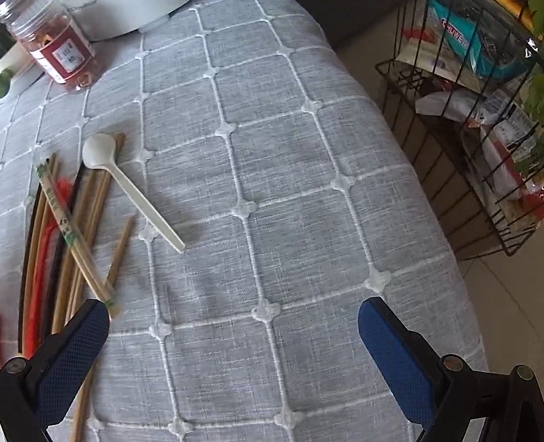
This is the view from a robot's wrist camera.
Could you estimate how far the surface at (210, 246) is from the camera? Report lengths in mm.
Answer:
Around 197 mm.
What distance separates the surface at (26, 26) from the camera? Report lengths in mm.
Answer:
Around 164 mm.
Could you tell me how far apart the surface at (83, 29) and the surface at (298, 192) really are? Report lengths in mm.
Answer:
About 317 mm.
Compute the norm of the vector from the surface at (88, 434) to the surface at (270, 368). Report lengths in mm.
Answer:
approx 155 mm
How far does the surface at (88, 434) lie from the point of view of this shot? Report lengths in mm.
Answer:
152 mm, roughly.
How far off is the surface at (117, 316) from whoever took this picture? Report lengths in mm.
Answer:
I'd say 186 mm.
How far away does the surface at (83, 29) sit from the point where this was shot? Report lengths in mm.
Answer:
Approximately 249 mm.
